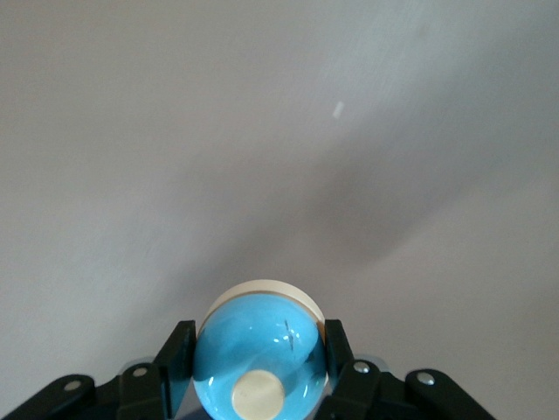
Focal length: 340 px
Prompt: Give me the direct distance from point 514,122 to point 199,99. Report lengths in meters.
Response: Approximately 0.216 meters

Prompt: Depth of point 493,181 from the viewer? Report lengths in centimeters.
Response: Approximately 23.5 centimeters

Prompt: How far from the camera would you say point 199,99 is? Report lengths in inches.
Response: Approximately 9.4 inches

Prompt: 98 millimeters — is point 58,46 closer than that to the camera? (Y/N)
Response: N

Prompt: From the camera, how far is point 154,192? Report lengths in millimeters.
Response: Approximately 258 millimeters

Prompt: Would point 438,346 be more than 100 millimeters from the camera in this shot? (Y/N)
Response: Y

